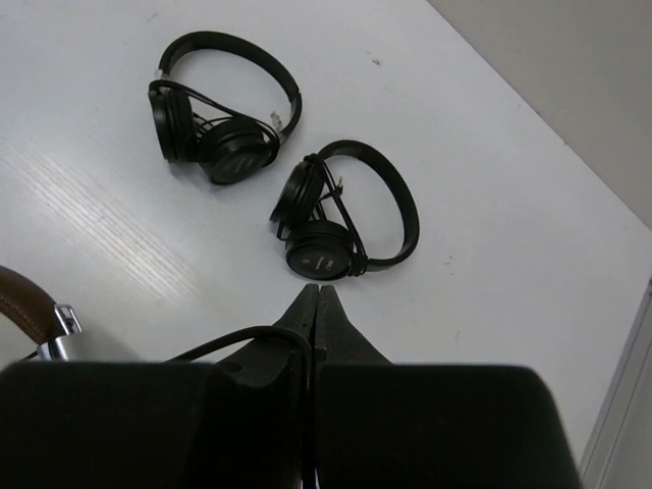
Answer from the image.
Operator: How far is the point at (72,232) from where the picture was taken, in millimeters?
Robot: 362
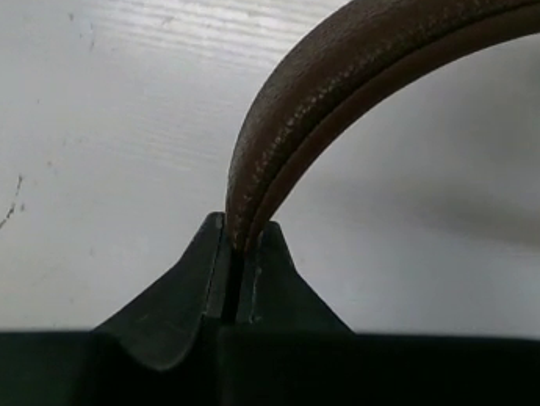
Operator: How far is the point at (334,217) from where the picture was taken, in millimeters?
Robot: 287
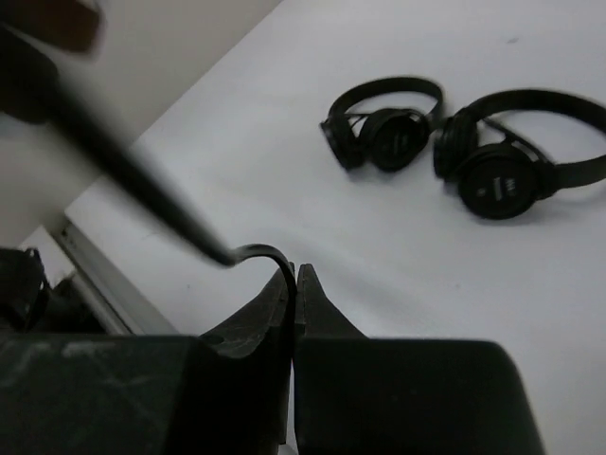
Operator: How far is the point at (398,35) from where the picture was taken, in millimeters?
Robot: 568
